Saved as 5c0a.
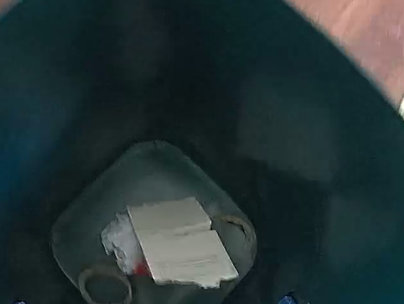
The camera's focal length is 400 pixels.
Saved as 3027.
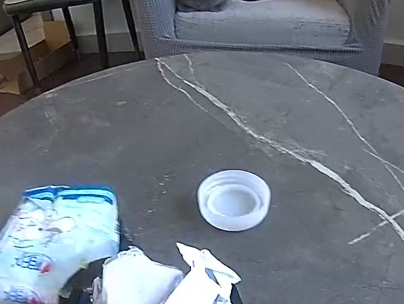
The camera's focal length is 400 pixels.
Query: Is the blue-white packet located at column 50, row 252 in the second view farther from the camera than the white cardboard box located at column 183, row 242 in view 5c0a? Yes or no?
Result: No.
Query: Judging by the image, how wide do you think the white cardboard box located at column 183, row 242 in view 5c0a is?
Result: 7.0 centimetres.
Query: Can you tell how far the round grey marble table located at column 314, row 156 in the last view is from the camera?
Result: 25.0 centimetres.
